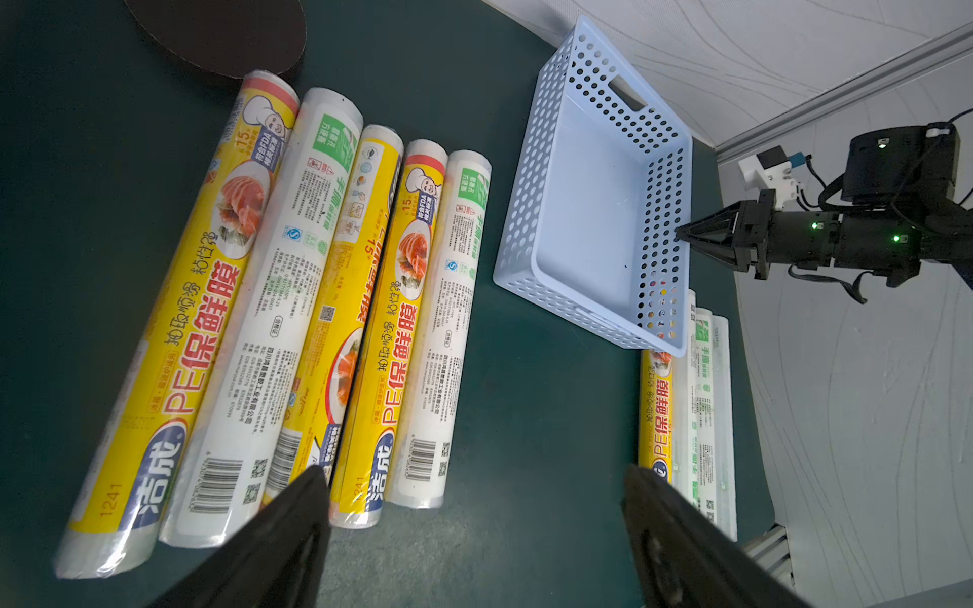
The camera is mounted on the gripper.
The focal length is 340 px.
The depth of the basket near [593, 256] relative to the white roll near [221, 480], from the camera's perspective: farther.
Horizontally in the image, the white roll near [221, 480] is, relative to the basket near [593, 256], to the left.
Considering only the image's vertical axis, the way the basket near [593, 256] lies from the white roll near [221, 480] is up.
